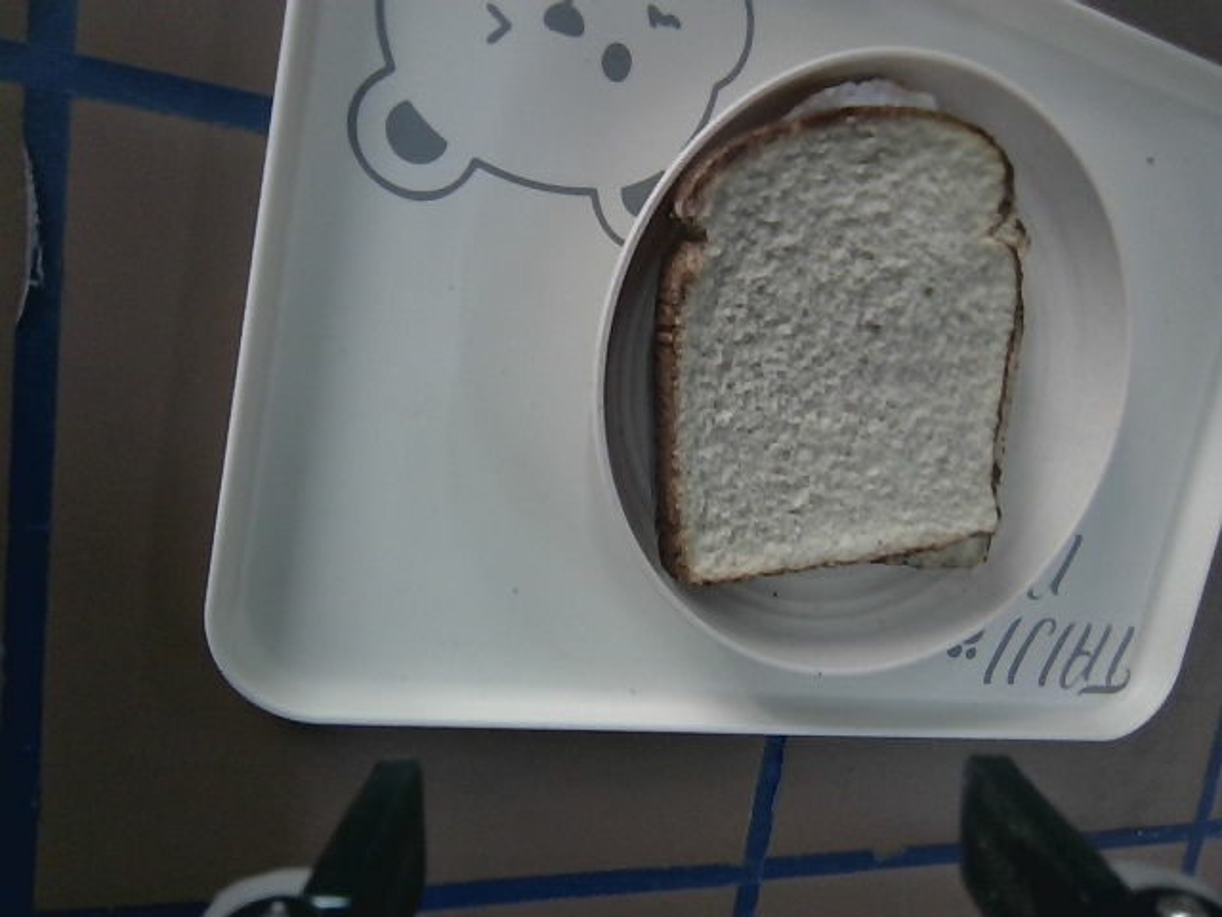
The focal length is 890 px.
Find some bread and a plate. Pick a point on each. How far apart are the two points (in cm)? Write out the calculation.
Bread: pixel (837, 325), depth ~ 25.7 cm
Plate: pixel (860, 619), depth ~ 30.6 cm
Gap in the image plane ~ 9.6 cm
Depth gap = 30.6 - 25.7 = 4.9 cm
Total distance = sqrt(gap in the image plane**2 + depth gap**2) = sqrt(9.6**2 + 4.9**2) = 10.8 cm
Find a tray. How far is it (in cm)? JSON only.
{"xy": [426, 564], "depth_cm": 26.6}
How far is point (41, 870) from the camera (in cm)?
24.6
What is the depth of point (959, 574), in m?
0.314
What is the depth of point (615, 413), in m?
0.264
